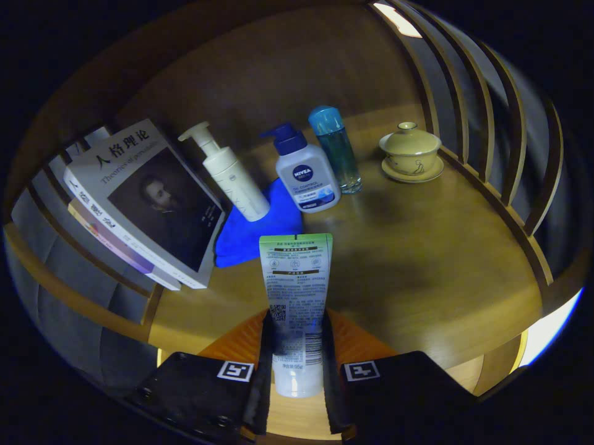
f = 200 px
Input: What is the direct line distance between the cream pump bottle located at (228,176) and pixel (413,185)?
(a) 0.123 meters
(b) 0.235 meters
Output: b
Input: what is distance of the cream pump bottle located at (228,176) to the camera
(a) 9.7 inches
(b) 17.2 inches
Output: a
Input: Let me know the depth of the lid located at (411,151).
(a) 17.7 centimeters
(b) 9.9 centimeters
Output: a
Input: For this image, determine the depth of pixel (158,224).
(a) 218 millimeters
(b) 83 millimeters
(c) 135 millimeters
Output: a
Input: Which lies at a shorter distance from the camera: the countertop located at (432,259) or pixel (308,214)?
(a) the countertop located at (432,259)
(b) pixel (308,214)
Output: a
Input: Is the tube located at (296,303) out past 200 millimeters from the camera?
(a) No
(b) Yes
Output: a
